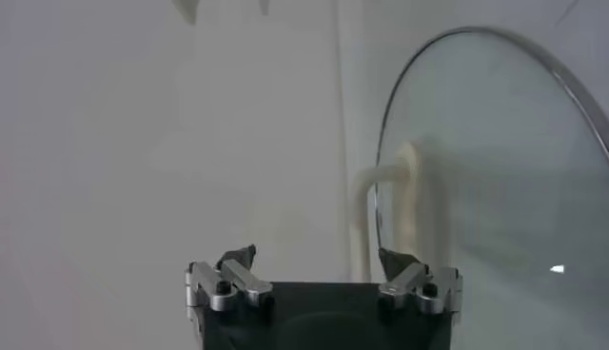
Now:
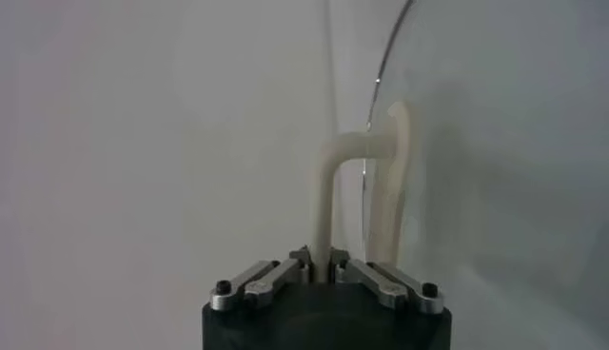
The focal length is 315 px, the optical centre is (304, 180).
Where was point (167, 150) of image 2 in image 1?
[187, 214]
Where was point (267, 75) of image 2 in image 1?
[280, 152]
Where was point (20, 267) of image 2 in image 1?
[29, 325]
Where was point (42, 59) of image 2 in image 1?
[91, 134]
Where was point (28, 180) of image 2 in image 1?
[56, 238]
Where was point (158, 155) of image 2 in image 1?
[178, 218]
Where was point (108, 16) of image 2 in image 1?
[151, 102]
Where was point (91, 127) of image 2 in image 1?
[122, 192]
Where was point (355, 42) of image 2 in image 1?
[355, 128]
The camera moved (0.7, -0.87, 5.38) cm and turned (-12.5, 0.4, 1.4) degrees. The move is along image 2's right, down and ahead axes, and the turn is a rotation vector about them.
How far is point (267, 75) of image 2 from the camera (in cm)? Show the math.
Same point in image 1: (280, 152)
Lens distortion: small
With the camera's turn undone = (280, 152) rotated by (12.5, -0.4, -1.4) degrees = (275, 81)
Disparity in x = 275 - 267 = 8 px, too small to triangulate
Estimated depth ~ 47.3 cm
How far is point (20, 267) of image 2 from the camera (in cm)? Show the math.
Same point in image 1: (29, 325)
Lens distortion: small
With the camera's turn undone = (29, 325) rotated by (12.5, -0.4, -1.4) degrees = (48, 255)
Disparity in x = 48 - 20 = 28 px
Pixels from centre = 48 - 304 = -256 px
Depth = (focal length * move right - pixels from centre * move ahead) / disparity = (315 * 0.7 - (-256) * 5.38) / 28 = (220.5 - (-1377.28)) / 28 = 1597.78 / 28 = 57.1 cm
